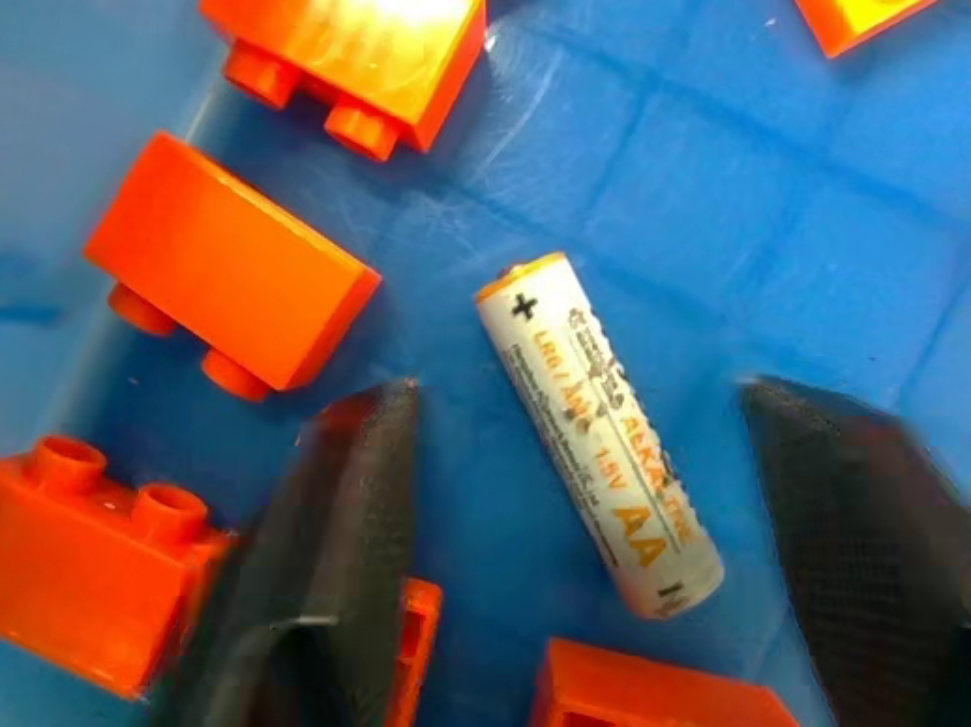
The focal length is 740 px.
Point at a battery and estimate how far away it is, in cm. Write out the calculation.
Pixel: (598, 435)
Endpoints: (513, 269), (687, 607)
Apparent span = √((687 - 513)² + (607 - 269)²) = 380 px
Physical span ≈ 5.3 cm
Depth = focal length · physical span / apparent span = 740 · 5.3 / 380 = 10.3 cm
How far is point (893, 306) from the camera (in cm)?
10.9
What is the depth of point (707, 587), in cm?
10.3
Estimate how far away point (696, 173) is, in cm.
10.8
